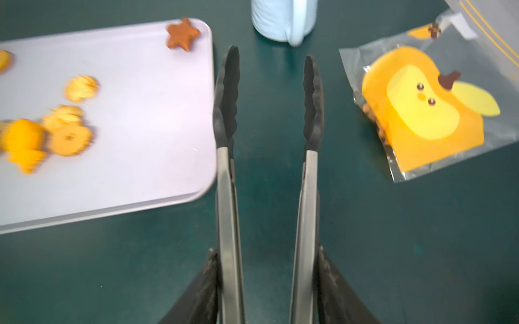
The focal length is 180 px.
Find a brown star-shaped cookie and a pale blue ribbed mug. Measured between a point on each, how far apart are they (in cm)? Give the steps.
Brown star-shaped cookie: at (182, 33), depth: about 27.8 cm
Pale blue ribbed mug: at (283, 19), depth: about 26.3 cm
Gap in the image plane: about 15.3 cm
Depth gap = 27.8 - 26.3 = 1.5 cm
Distance = sqrt(gap in the image plane^2 + depth gap^2) = sqrt(15.3^2 + 1.5^2) = 15.4 cm
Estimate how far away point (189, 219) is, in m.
0.191
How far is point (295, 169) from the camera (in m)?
0.208
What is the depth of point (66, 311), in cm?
16.4
